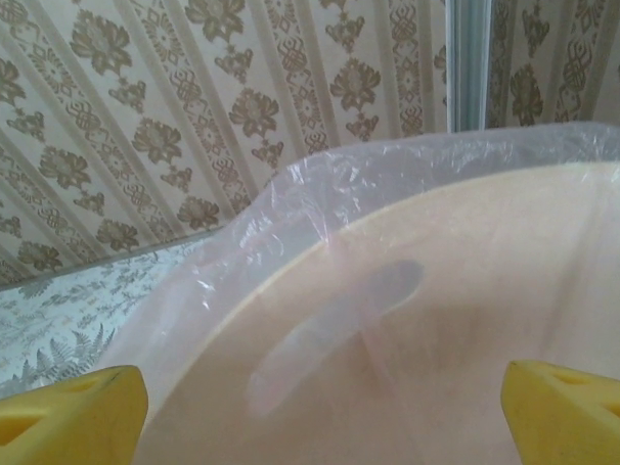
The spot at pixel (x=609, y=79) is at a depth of 29.2 cm.
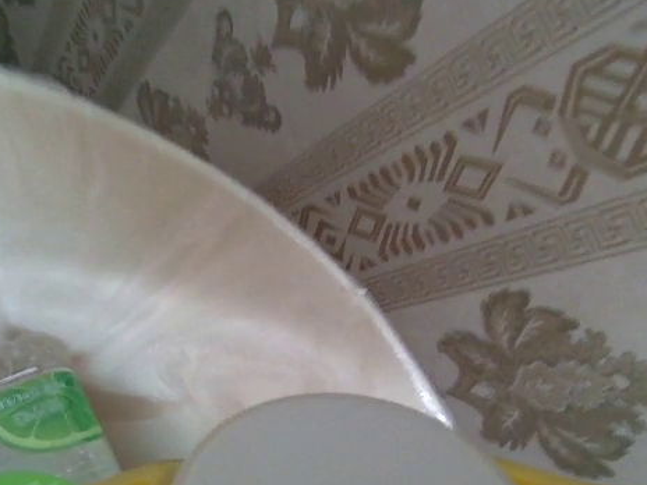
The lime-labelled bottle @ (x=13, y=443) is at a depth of 19.6 cm.
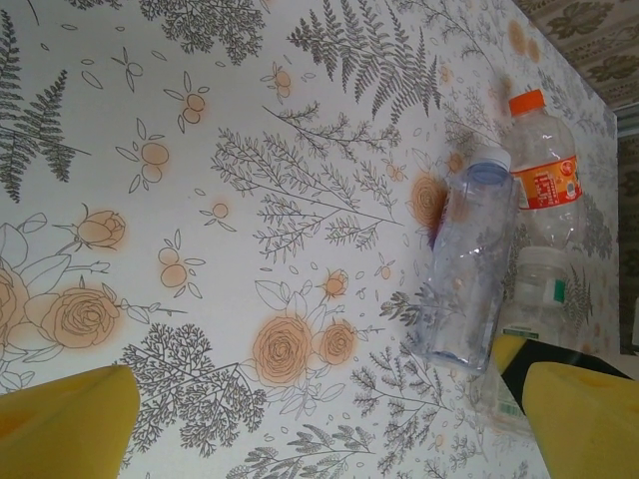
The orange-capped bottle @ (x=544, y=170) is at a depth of 37.1 cm.
